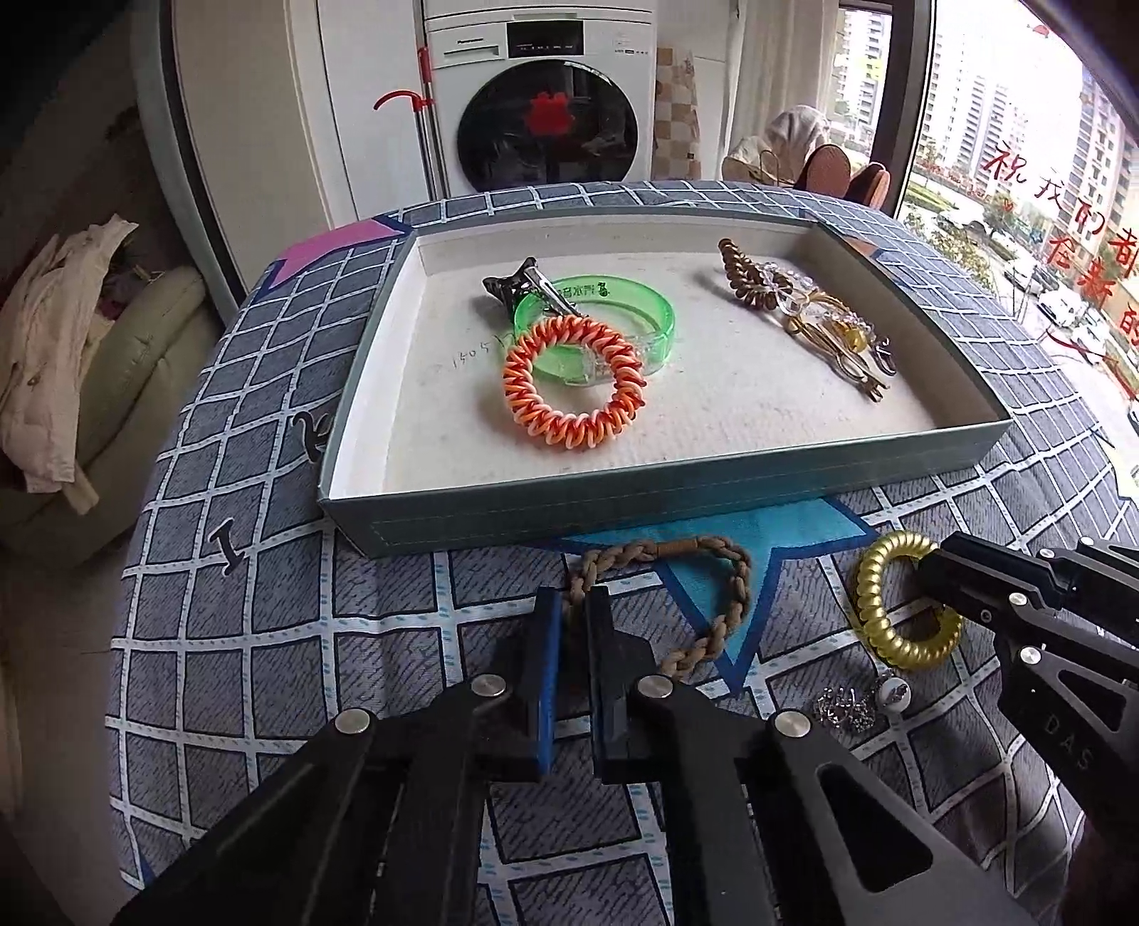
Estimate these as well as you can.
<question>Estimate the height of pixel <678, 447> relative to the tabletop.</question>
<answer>It's 0.0 cm up.</answer>
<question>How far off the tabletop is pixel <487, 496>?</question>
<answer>Its height is 3.1 cm.</answer>
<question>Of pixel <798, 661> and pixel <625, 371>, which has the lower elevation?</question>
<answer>Pixel <798, 661> is lower.</answer>
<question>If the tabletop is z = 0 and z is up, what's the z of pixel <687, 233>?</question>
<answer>Its height is 1.6 cm.</answer>
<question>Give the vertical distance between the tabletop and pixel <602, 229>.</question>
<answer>It's 2.0 cm up.</answer>
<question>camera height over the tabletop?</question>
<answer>The camera is at 12.6 cm.</answer>
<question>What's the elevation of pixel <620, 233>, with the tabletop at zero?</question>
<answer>Its height is 1.6 cm.</answer>
